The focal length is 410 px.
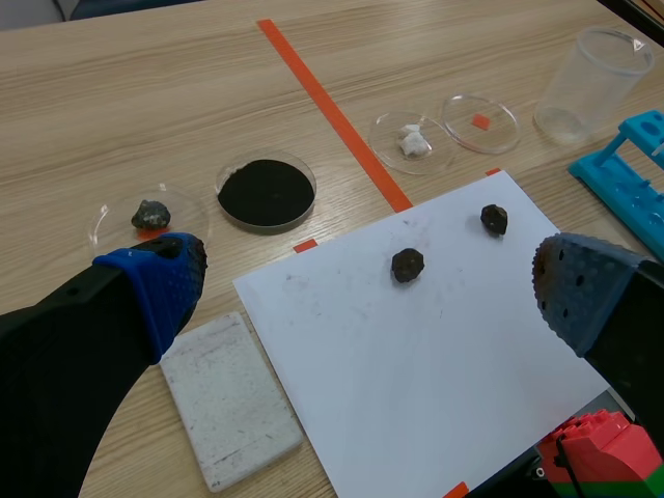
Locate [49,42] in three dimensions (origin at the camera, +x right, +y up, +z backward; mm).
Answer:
(-311, 233, -439)

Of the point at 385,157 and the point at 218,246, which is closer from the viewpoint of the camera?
the point at 218,246

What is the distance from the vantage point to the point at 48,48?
0.43 meters

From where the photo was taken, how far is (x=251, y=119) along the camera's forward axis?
0.41 meters

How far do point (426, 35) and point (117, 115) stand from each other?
39.6 centimetres

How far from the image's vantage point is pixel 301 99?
0.44m

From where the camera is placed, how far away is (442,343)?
313 mm

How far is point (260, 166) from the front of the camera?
0.38 metres

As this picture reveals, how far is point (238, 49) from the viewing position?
0.47 metres

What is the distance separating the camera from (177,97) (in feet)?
1.37

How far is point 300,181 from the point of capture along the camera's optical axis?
0.38m

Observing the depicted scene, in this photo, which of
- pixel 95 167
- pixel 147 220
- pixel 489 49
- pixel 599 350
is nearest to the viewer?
pixel 599 350

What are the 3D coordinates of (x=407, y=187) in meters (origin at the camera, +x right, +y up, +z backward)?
(0.069, 0.067, -0.393)

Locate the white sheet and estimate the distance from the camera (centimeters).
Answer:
(415, 343), 31.0 centimeters

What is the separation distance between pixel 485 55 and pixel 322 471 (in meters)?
0.53

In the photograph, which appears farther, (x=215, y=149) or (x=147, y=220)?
(x=215, y=149)

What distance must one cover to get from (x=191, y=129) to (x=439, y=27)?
374mm

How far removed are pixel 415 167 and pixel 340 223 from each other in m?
0.11
